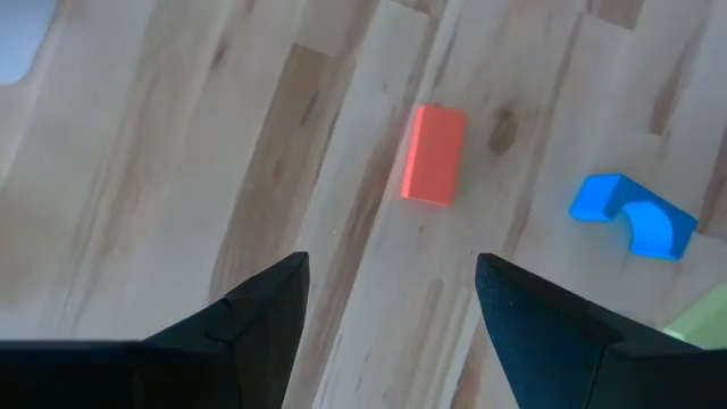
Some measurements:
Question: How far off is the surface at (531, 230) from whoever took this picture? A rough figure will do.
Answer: 245 millimeters.

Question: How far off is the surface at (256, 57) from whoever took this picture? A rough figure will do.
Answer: 231 millimeters.

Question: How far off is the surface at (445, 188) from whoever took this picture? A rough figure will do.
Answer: 228 millimeters.

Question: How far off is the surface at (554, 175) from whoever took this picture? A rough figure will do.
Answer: 247 millimeters.

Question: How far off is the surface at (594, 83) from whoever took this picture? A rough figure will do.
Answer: 251 millimeters.

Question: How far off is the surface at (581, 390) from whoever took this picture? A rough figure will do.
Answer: 65 millimeters.

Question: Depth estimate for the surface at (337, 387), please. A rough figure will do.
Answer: 233 millimeters.

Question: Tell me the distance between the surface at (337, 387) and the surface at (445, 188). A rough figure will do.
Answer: 144 millimeters.

